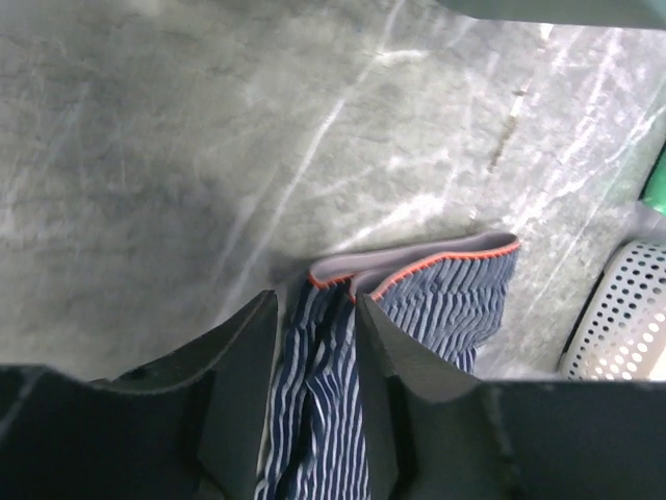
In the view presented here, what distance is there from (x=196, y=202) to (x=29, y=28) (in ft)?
0.19

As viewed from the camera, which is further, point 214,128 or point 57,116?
point 214,128

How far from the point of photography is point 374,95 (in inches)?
6.33

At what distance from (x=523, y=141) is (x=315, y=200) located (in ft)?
0.50

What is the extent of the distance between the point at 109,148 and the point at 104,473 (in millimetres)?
92

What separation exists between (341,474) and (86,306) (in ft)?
0.60

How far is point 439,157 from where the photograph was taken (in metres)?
0.20

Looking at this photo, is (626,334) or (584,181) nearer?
(584,181)

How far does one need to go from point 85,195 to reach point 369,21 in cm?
11.2

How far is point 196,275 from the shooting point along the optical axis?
143 mm

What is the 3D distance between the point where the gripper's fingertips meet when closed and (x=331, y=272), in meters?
0.03

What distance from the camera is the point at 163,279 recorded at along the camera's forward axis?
13.6 cm

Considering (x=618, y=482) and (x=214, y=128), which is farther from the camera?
(x=214, y=128)

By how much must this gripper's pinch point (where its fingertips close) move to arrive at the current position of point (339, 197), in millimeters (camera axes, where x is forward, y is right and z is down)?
(21, 9, -41)

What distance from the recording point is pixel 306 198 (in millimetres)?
160

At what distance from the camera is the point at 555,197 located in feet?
0.99

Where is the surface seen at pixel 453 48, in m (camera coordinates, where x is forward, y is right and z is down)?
(0.177, 0.053, -0.090)

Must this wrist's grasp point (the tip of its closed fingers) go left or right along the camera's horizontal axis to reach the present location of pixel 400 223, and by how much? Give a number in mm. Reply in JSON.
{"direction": "right", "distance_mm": 40}

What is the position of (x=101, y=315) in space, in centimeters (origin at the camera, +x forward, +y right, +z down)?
(12.8, -7.3, 2.0)

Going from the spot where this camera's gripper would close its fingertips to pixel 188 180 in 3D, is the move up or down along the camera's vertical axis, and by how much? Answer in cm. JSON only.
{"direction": "up", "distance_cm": 4.0}

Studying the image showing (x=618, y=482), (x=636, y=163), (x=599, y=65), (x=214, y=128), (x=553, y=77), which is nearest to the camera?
(x=618, y=482)

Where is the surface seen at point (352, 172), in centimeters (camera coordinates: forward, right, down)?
(16.9, 0.9, -3.3)

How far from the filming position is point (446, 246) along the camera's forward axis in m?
0.23

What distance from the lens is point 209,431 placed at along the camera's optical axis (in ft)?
0.23

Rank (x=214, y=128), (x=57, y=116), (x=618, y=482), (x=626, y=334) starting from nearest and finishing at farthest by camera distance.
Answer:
(x=618, y=482) < (x=57, y=116) < (x=214, y=128) < (x=626, y=334)

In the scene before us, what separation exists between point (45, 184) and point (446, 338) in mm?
224

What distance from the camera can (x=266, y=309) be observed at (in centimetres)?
12.7
